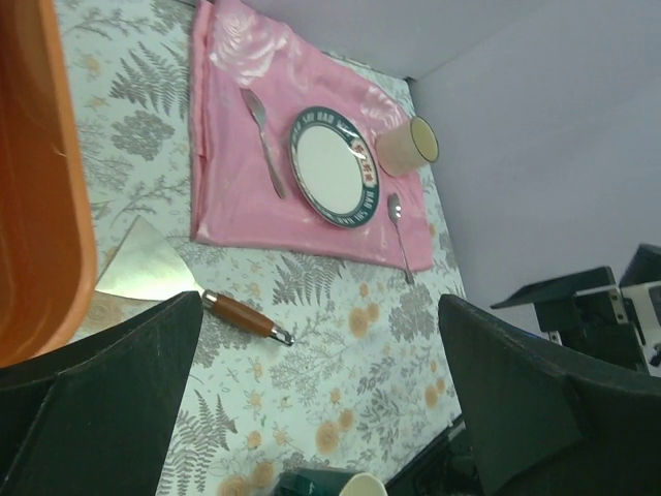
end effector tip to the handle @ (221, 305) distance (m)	0.318
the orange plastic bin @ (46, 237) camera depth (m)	0.260
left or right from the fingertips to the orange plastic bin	left
